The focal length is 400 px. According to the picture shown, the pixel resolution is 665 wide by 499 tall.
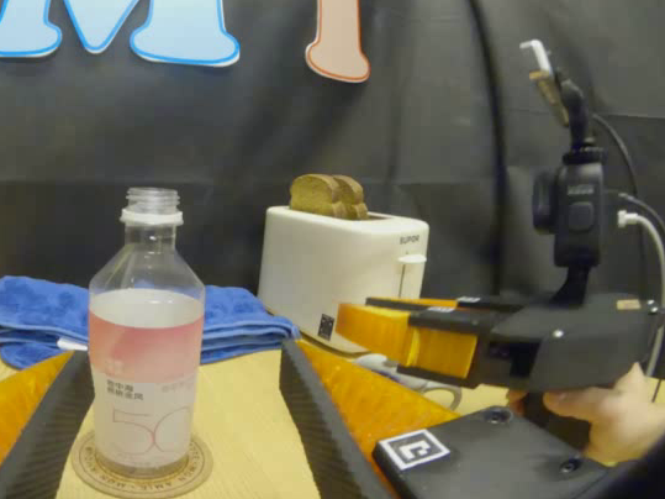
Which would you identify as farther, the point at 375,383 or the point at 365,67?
the point at 365,67

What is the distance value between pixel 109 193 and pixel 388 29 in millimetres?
576

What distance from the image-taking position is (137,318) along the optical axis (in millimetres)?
173

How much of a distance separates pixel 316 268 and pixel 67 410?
1.255 ft

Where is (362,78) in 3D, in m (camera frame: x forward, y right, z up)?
(0.602, 0.068, 0.309)

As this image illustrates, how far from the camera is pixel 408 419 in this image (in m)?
0.10

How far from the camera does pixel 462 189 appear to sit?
2.497ft

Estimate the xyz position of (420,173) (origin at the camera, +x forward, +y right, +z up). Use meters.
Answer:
(0.701, 0.166, 0.145)

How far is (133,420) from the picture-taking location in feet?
0.61

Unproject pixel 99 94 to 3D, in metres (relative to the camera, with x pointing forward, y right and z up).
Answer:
(0.411, -0.295, 0.231)

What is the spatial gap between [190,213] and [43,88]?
28.9 cm

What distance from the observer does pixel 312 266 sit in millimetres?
476

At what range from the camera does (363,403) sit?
11.4 cm

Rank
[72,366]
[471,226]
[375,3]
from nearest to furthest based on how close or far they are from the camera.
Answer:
[72,366] → [375,3] → [471,226]

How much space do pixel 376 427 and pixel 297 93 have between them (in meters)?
0.57

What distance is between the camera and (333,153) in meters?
0.61

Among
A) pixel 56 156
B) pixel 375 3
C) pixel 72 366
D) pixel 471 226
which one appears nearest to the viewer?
pixel 72 366

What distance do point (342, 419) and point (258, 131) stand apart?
1.699 feet

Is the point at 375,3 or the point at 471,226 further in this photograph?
the point at 471,226

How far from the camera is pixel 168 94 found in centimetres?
46.2

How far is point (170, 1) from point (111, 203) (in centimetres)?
35.1

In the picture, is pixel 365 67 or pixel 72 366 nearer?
pixel 72 366

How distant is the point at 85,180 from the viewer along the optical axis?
43.1 centimetres
